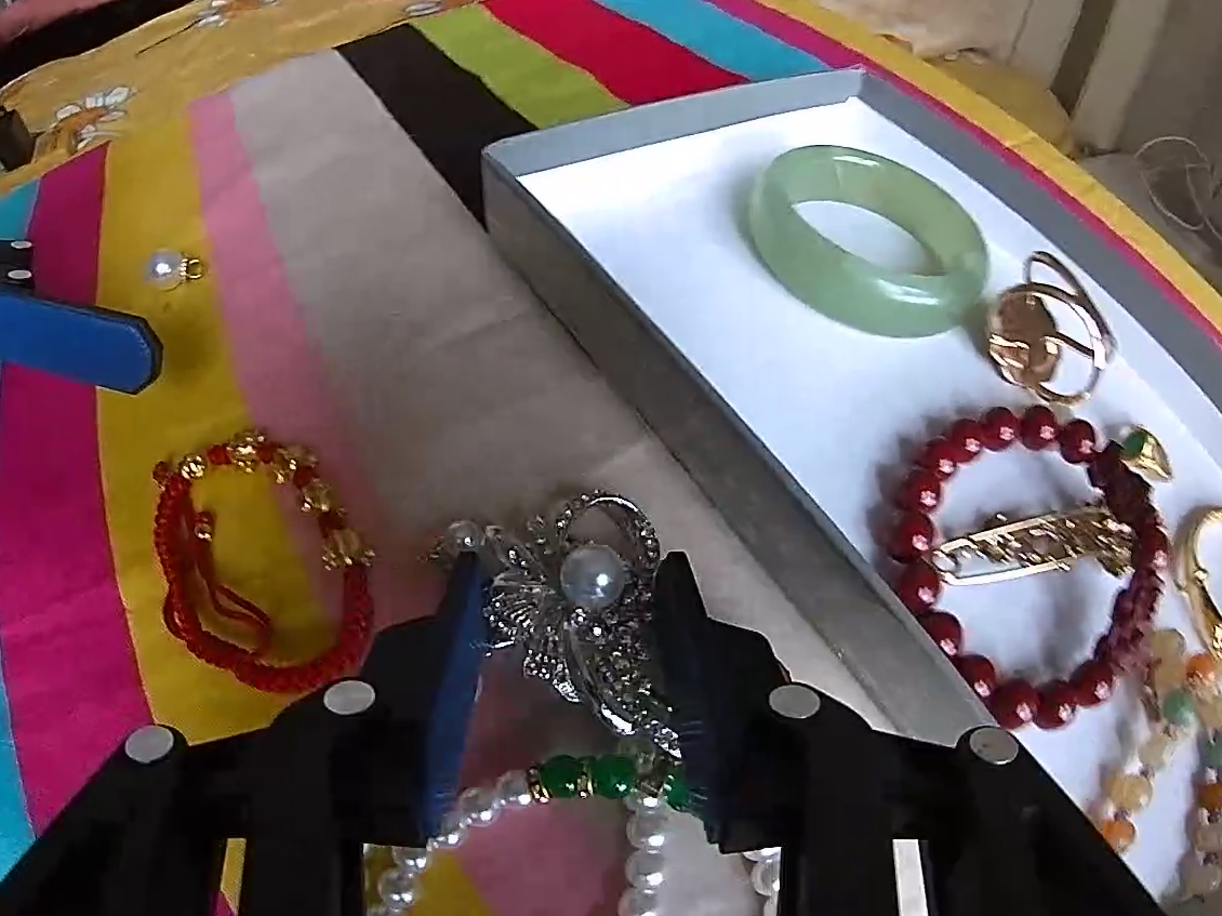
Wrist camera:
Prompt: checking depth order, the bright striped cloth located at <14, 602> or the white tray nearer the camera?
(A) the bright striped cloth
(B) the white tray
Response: (A) the bright striped cloth

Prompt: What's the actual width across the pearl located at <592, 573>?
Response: 12 mm

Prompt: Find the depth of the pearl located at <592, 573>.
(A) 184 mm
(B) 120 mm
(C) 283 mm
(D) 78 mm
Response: (B) 120 mm

